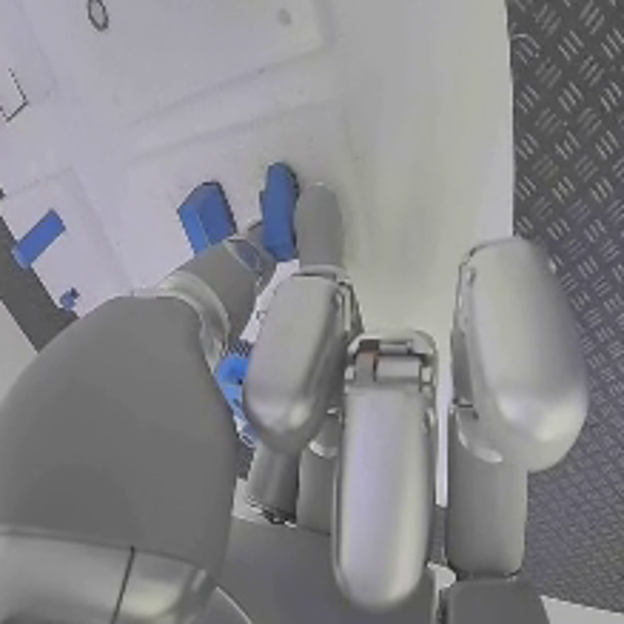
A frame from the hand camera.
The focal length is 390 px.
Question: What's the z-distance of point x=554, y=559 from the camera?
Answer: About 23.8 centimetres

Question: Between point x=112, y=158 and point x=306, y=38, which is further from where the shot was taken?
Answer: Point x=112, y=158

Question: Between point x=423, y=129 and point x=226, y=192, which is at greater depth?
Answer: Point x=226, y=192

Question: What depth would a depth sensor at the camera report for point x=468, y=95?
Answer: About 10.2 centimetres

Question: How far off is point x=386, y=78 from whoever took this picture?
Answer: About 10.7 centimetres

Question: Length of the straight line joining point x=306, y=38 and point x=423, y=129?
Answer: About 4.1 centimetres

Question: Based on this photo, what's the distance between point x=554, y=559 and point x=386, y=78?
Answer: About 28.1 centimetres

